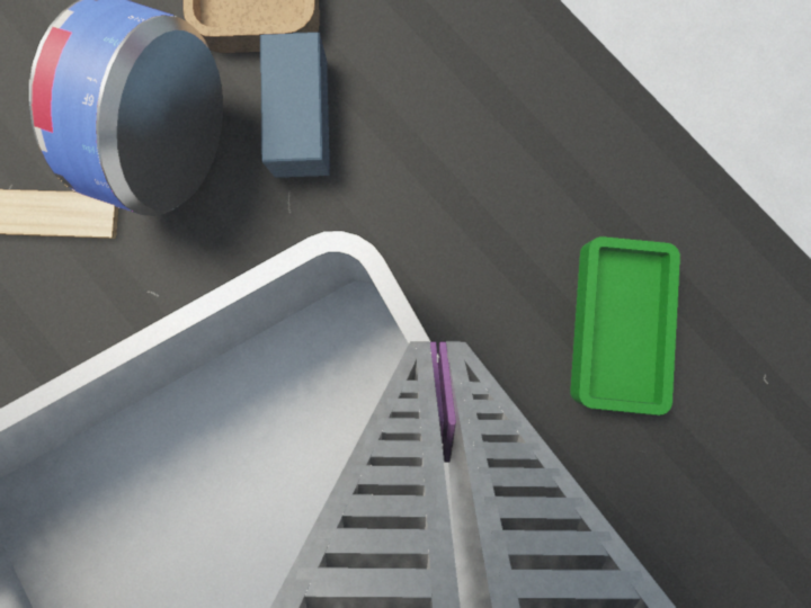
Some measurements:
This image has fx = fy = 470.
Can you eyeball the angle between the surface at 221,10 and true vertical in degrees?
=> 90
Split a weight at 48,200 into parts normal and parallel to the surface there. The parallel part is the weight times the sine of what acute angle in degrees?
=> 0
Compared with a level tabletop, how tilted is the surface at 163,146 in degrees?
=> 90
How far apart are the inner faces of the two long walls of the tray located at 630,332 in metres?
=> 0.04
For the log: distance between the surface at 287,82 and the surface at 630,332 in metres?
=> 0.21
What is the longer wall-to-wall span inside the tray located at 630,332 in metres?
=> 0.08
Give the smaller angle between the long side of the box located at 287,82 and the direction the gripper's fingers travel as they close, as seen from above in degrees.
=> 87
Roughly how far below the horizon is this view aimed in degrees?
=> 85
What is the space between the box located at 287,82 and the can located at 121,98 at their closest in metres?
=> 0.02
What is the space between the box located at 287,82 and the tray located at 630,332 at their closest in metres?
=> 0.14
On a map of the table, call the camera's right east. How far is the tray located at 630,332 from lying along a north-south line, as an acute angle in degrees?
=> 8
